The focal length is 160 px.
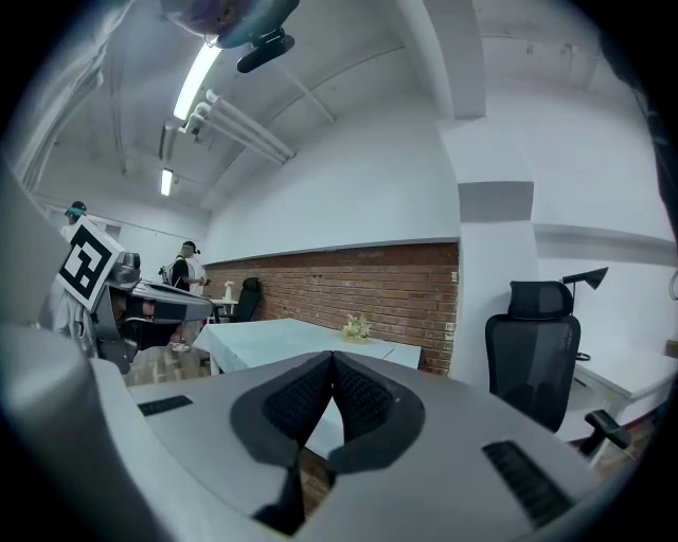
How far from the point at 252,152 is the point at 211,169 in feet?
3.915

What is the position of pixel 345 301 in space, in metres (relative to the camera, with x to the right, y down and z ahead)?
(0.073, 0.238, 1.245)

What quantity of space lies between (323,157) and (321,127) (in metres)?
0.659

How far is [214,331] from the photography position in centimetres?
78.9

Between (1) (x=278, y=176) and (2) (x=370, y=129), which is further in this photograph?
(1) (x=278, y=176)

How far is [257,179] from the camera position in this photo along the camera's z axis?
2.341 metres

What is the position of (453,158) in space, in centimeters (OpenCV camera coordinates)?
(60.6, -58.4, 61.3)

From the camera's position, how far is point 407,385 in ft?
0.206

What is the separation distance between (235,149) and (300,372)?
329.5 cm

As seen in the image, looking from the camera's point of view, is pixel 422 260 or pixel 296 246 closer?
pixel 422 260

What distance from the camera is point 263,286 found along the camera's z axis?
1912mm

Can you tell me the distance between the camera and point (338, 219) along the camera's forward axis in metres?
1.241

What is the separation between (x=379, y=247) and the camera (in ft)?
3.794

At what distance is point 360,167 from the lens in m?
1.201

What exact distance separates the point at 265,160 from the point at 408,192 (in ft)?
8.324

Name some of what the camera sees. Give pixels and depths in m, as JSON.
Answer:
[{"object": "table", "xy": [287, 342], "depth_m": 0.849}]

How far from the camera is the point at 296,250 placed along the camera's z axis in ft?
4.803

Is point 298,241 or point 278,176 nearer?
point 298,241
